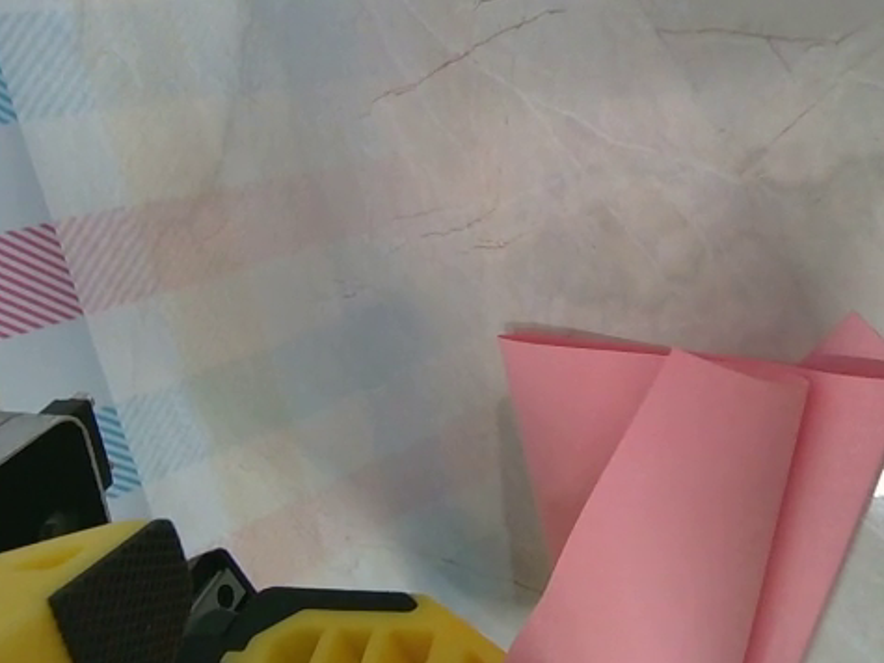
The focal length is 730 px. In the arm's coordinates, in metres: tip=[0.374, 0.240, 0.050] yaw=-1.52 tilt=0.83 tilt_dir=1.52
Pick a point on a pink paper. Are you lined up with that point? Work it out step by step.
Pink paper: pixel (706, 481)
Where the gripper would land if it went straight down: (681, 458)
Gap right in the image ≈ 0.005 m
Gap up in the image ≈ -0.002 m
Image right, in the arm's axes = (cos(yaw), sin(yaw)) = (cos(-1.52), sin(-1.52)) = (0.051, -0.999)
Image up, in the arm's axes = (-sin(yaw), cos(yaw)) = (0.999, 0.051)
Move = gap right × image right + gap up × image up = 0.005 × (0.051, -0.999) + (-0.002) × (0.999, 0.051) = (-0.002, -0.005) m
New position = tip + move = (0.374, 0.240) + (-0.002, -0.005) = (0.372, 0.235) m
Length of the move = √((-0.002)² + (-0.005)²) = 0.005 m
Lined up (within 0.02 m)? 0.005 < 0.02, so yes
